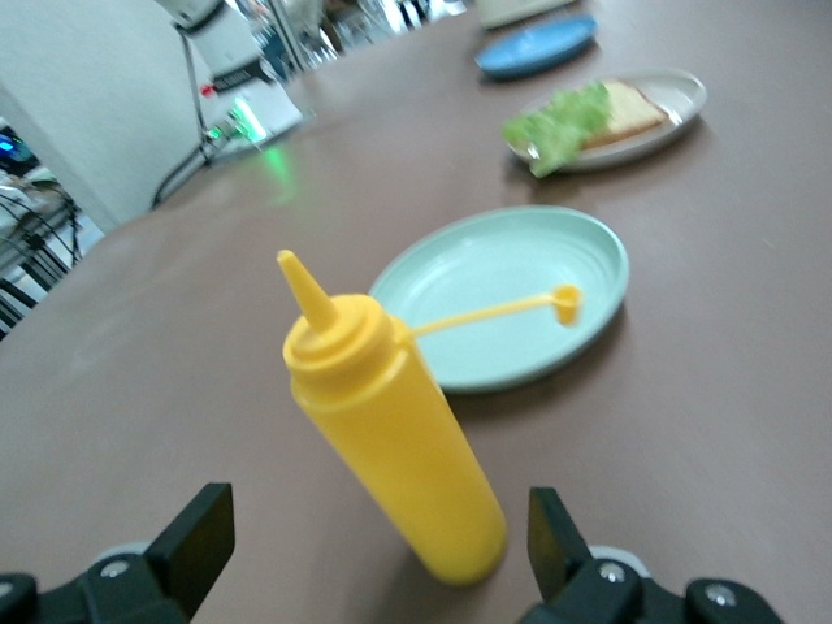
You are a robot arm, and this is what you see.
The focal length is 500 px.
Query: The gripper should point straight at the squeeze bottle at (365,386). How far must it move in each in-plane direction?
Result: left: 6 millimeters; up: 36 millimeters
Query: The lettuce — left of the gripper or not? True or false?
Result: false
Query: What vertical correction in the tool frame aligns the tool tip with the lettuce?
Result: up: 198 millimeters
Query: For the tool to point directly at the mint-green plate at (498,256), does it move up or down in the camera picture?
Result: up
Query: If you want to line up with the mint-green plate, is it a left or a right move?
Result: right
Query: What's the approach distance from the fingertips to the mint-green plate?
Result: approx. 275 millimeters
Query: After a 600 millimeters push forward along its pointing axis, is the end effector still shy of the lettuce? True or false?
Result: false
